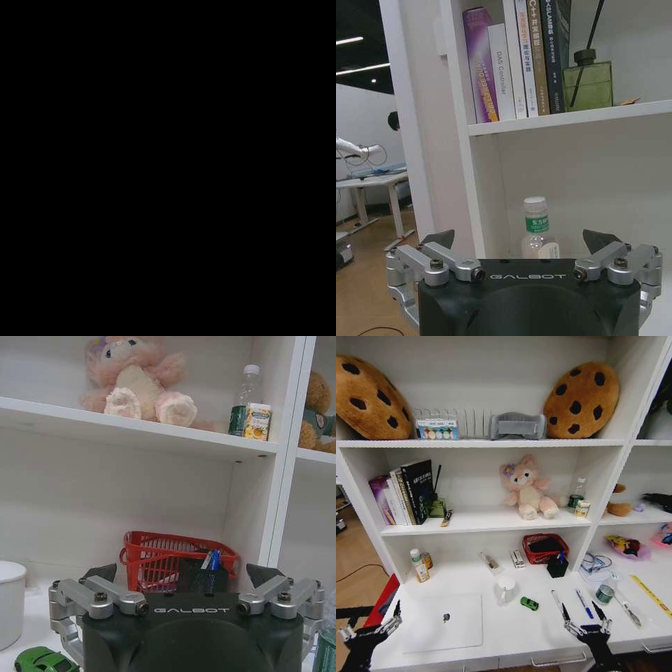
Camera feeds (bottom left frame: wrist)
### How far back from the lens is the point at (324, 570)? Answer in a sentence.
The camera sees the point at (324, 570) at a depth of 78.3 centimetres.

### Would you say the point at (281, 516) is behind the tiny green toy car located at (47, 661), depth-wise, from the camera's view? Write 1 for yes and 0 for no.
1

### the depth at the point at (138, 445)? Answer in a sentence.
The point at (138, 445) has a depth from the camera of 64.8 centimetres.

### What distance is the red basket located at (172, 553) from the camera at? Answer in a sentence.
The z-distance from the camera to the red basket located at (172, 553) is 54.0 centimetres.

